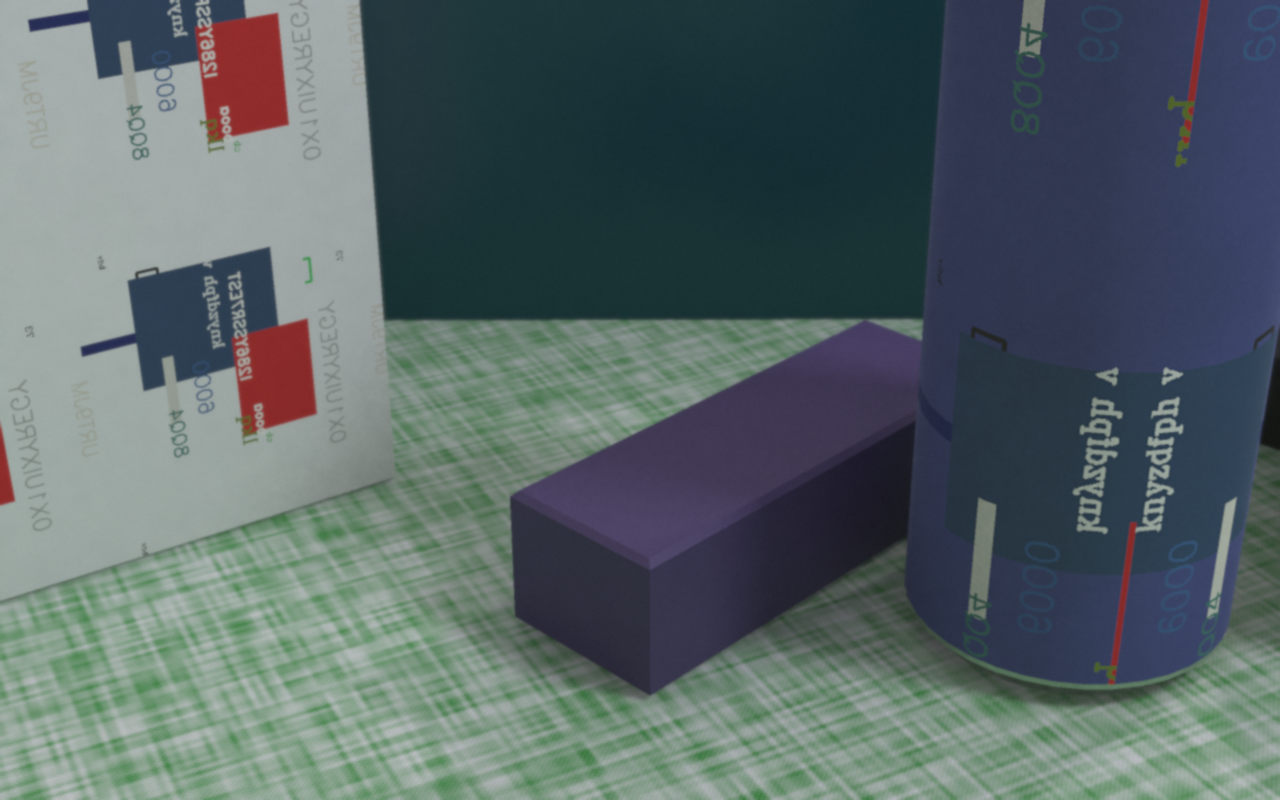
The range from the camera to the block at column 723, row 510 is 11.6 in.
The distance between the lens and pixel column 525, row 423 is 14.8 in.
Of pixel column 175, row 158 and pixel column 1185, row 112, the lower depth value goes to pixel column 1185, row 112.
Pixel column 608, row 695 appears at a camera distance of 11.6 in.
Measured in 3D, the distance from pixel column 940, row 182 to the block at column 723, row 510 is 2.4 in.
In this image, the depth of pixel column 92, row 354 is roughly 12.2 in.
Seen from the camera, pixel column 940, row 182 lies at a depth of 10.8 in.
